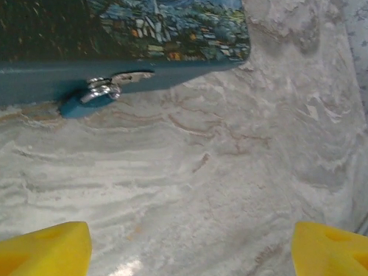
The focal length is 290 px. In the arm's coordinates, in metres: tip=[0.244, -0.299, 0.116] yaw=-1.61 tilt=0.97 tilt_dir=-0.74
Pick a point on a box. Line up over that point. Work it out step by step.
Box: pixel (132, 12)
Where the gripper would land: (70, 220)
Gap right in the picture ≈ -0.012 m (measured in the arm's xy plane; from this camera angle, the point appears right of the landing spot)
Gap up in the picture ≈ 0.090 m
Picture right, in the arm's axes = (cos(yaw), sin(yaw)) = (cos(-1.61), sin(-1.61)) = (-0.039, -0.999)
Picture up, in the arm's axes = (-sin(yaw), cos(yaw)) = (0.999, -0.039)
Move = gap right × picture right + gap up × picture up = -0.012 × (-0.039, -0.999) + 0.090 × (0.999, -0.039) = (0.090, 0.008) m
Goal = tip + move = (0.244, -0.299) + (0.090, 0.008) = (0.334, -0.291) m
Length of the move = √(0.090² + 0.008²) = 0.090 m
Lined up before the move (within 0.02 m)? 0.090 ≥ 0.02, so no
